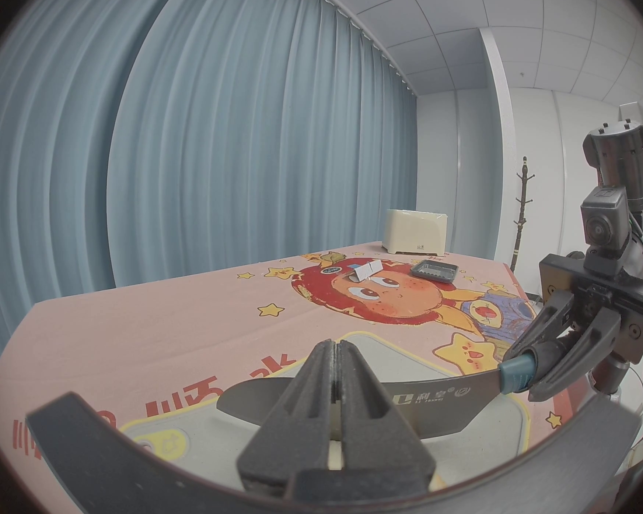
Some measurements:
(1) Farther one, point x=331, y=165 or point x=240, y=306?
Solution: Point x=331, y=165.
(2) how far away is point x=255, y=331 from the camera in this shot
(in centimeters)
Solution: Around 21.6 centimetres.
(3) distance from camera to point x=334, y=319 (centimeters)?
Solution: Around 25.3 centimetres.
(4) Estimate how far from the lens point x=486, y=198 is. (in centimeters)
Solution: Around 193.9 centimetres.
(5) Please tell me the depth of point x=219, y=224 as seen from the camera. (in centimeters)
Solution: Around 84.9 centimetres.
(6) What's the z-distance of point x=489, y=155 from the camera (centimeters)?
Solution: Around 178.6 centimetres.
